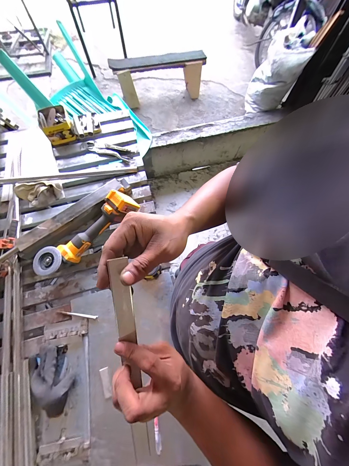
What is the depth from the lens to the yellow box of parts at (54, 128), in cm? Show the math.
Opposite edges: (48, 107), (63, 144)
Physical size across the line of sight: about 18.1 cm
Size in pixels = sqrt((63 - 48)^2 + (144 - 107)^2) = 40 px
Focal length: about 200 px
Distance from the camera = focal length * physical size / size in pixels = 200 * 18.1 / 40 = 90.5 cm
